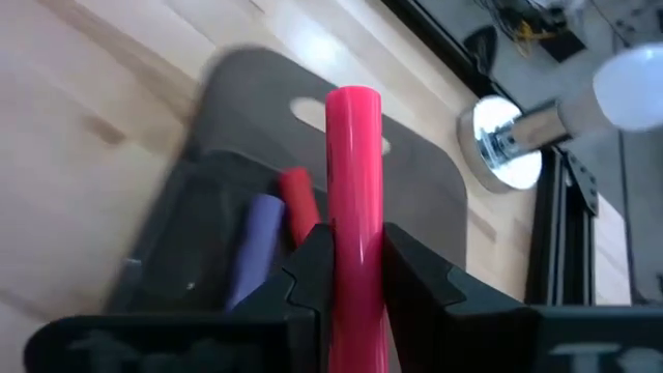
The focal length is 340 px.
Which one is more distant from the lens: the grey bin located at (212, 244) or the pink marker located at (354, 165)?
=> grey bin
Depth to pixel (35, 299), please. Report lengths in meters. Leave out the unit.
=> 0.142
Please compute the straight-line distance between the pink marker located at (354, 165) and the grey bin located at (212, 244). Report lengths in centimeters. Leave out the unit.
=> 11.8
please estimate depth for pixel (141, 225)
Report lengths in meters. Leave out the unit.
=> 0.170
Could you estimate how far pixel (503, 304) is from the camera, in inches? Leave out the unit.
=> 2.4
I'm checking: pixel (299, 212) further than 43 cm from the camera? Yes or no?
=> no
